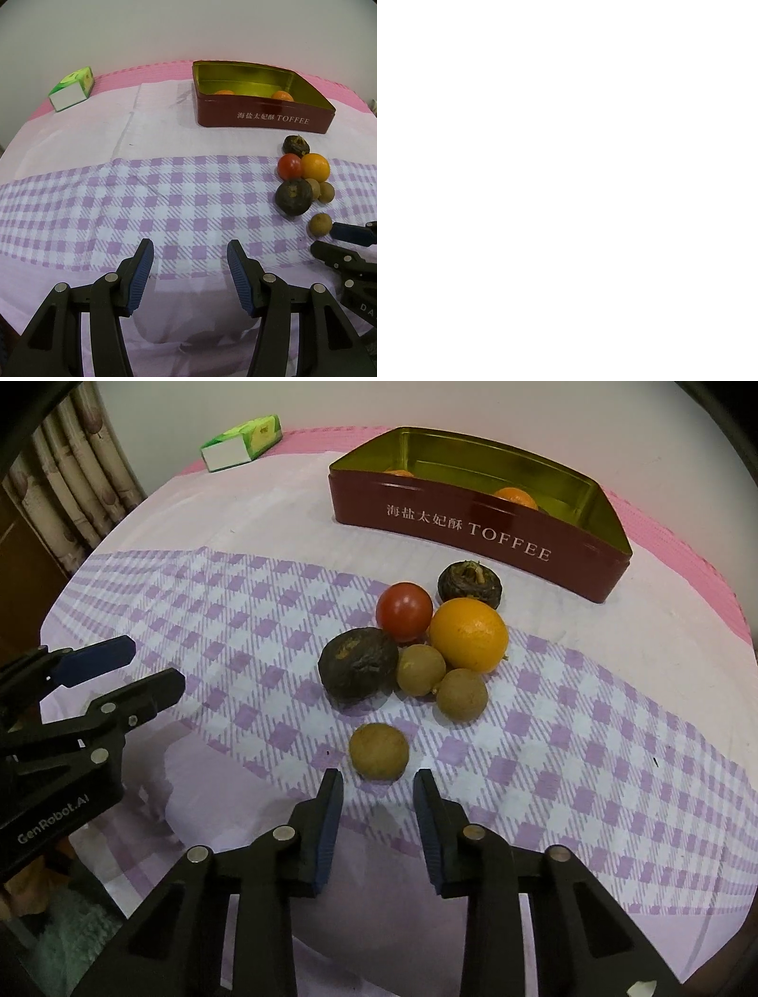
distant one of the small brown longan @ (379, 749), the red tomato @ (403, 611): the red tomato
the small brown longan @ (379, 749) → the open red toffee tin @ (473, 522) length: 6.4 inches
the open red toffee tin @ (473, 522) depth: 6.5 inches
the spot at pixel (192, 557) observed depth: 8.1 inches
